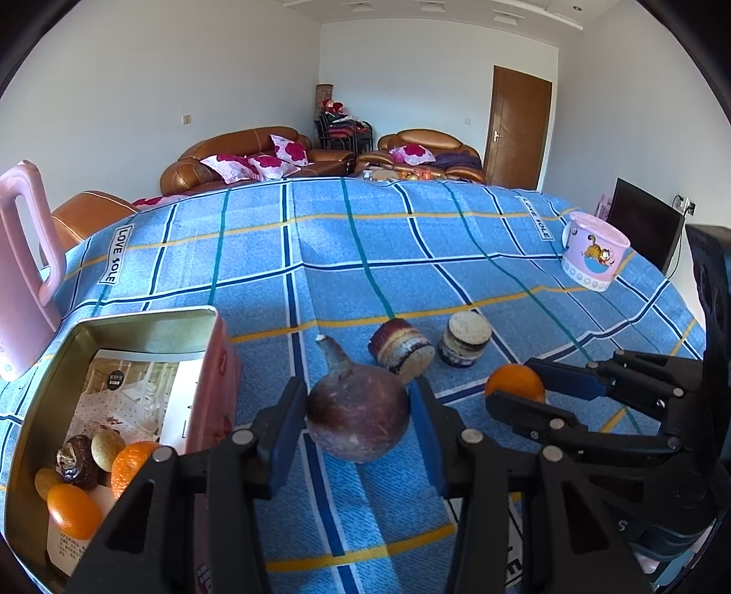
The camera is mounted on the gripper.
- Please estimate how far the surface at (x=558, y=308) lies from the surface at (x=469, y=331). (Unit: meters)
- Approximately 0.14 meters
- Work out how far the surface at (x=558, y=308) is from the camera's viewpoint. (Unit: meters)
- Approximately 0.23 meters
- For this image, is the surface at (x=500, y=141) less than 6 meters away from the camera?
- Yes
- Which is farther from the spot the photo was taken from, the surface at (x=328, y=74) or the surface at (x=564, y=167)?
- The surface at (x=328, y=74)
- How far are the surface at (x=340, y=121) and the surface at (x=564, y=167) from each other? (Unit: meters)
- Approximately 3.07 meters
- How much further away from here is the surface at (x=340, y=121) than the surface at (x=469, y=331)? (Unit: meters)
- Approximately 2.94 meters
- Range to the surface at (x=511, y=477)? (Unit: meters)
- Approximately 0.06 meters
